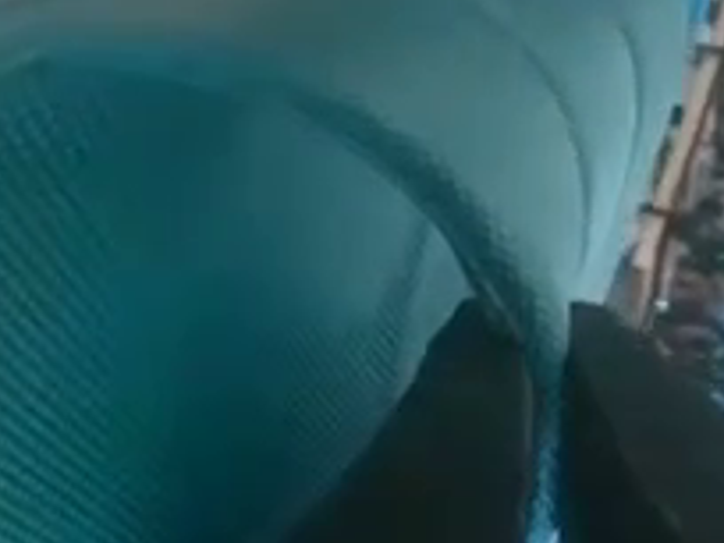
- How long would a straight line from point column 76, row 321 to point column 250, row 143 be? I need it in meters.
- Somewhere around 0.02 meters.
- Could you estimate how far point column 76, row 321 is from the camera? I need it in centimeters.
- Roughly 11 centimeters from the viewpoint.
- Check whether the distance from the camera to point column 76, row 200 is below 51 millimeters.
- no
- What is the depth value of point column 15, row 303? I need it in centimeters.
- The camera is 10 centimeters from point column 15, row 303.
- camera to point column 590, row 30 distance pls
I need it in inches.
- Close to 5 inches.
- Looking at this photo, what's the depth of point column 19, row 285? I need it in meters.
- 0.10 meters, roughly.
